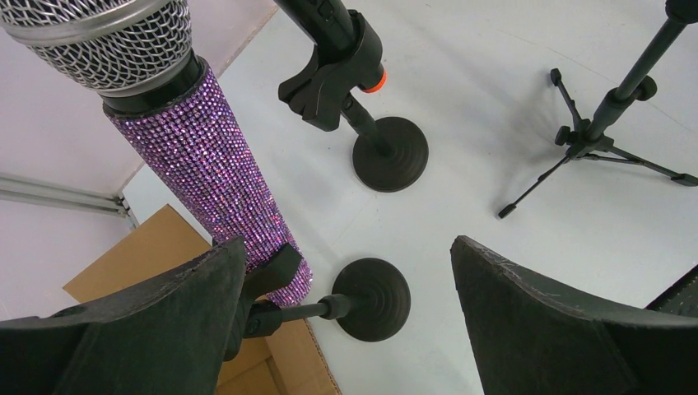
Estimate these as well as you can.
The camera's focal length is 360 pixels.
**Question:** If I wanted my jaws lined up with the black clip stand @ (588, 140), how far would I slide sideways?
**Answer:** Right by 24.3 centimetres.

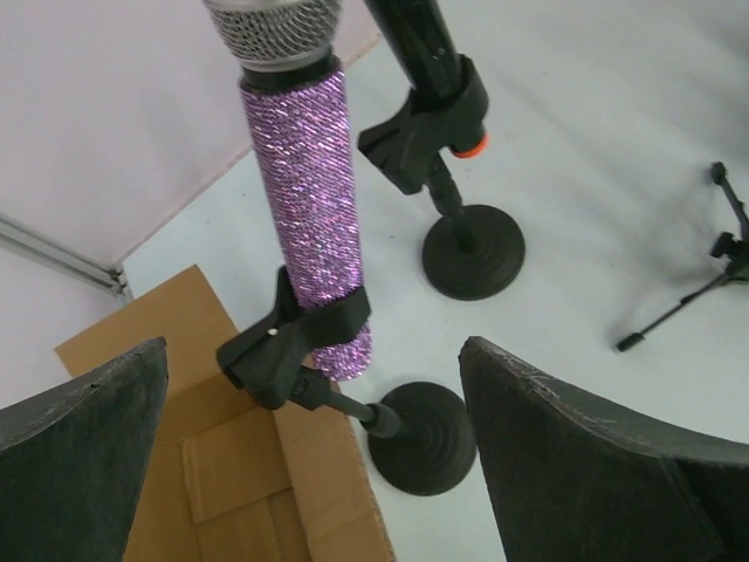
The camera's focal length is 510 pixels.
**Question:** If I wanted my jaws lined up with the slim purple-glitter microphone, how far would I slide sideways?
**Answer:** Left by 1.1 centimetres.

